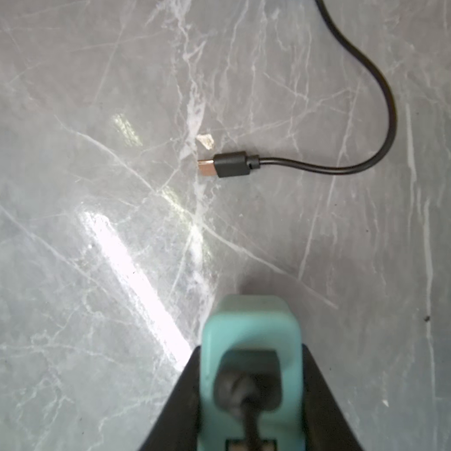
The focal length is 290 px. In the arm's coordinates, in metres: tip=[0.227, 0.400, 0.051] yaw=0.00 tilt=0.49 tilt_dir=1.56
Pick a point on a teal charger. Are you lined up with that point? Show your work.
Teal charger: at (250, 322)
Spot straight below the gripper: (252, 361)
Offset right in the picture ≈ -0.001 m
Offset up in the picture ≈ 0.019 m
Picture right, in the arm's axes = (cos(yaw), sin(yaw)) = (cos(0.00), sin(0.00)) = (1.000, 0.000)
Picture up, in the arm's axes = (-sin(yaw), cos(yaw)) = (0.000, 1.000)
Move = offset right × picture right + offset up × picture up = -0.001 × (1.000, 0.000) + 0.019 × (0.000, 1.000) = (-0.001, 0.019) m
Target = tip + move = (0.227, 0.400) + (-0.001, 0.019) = (0.226, 0.419) m
Length of the move = √((-0.001)² + 0.019²) = 0.019 m
Lined up (within 0.02 m)? 0.019 < 0.02, so yes
